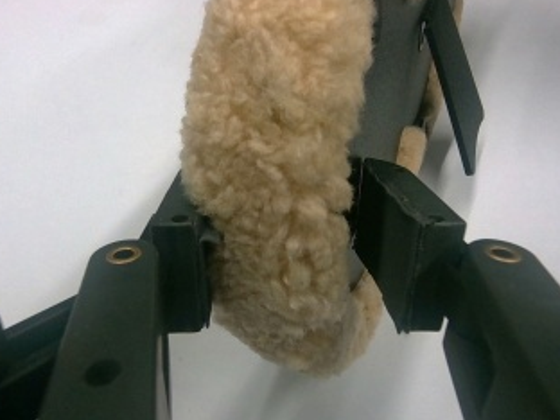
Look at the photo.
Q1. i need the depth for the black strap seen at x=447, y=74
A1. 0.185 m from the camera.

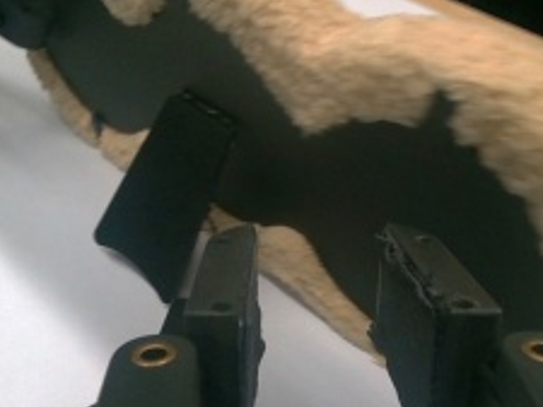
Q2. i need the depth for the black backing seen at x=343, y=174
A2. 0.165 m from the camera.

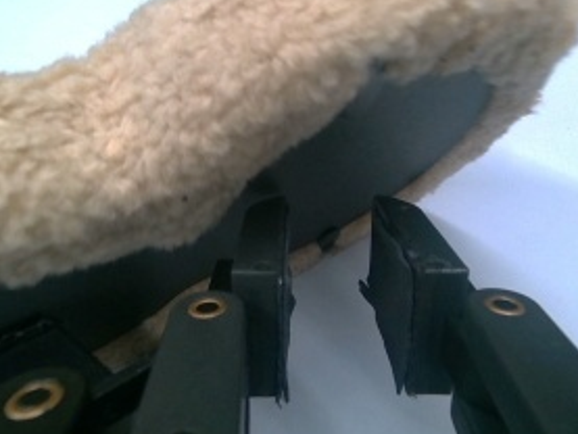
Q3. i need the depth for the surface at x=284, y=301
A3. 0.076 m from the camera.

